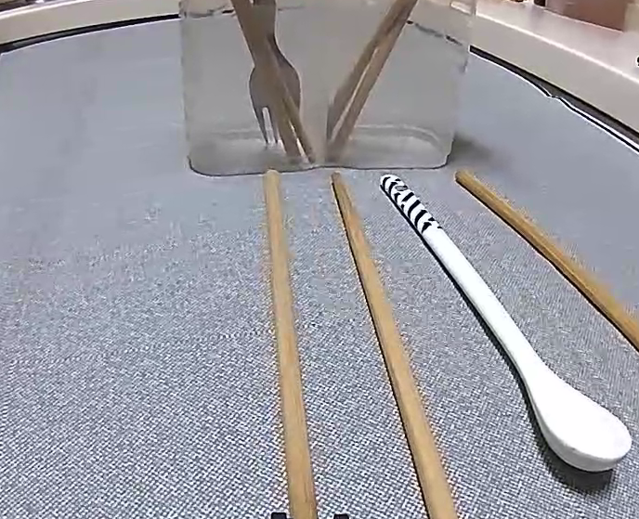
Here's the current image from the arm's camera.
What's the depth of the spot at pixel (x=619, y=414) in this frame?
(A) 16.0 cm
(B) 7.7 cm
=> (A)
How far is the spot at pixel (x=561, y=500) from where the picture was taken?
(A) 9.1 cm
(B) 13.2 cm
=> (B)
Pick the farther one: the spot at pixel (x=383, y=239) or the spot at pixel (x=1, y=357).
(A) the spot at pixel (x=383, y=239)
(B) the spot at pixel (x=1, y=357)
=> (A)
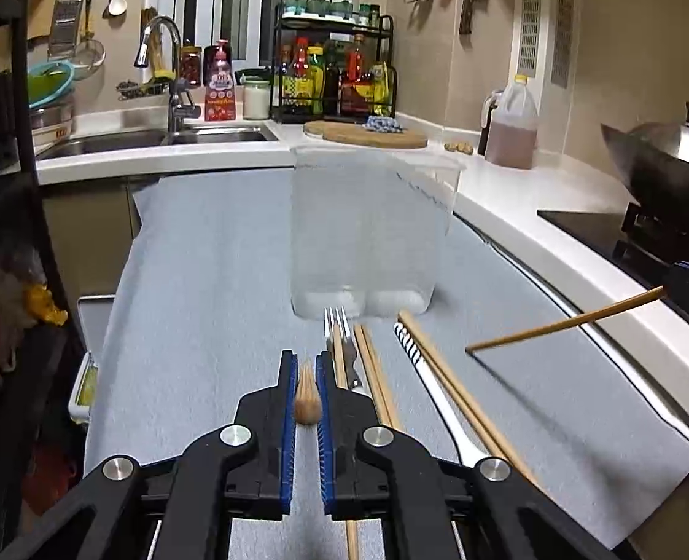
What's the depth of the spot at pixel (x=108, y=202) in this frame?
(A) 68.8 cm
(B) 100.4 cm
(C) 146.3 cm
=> (A)
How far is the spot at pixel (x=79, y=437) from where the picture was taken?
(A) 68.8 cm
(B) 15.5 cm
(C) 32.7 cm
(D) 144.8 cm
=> (A)
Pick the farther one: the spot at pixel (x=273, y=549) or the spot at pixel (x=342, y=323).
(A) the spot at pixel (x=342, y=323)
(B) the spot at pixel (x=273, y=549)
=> (A)
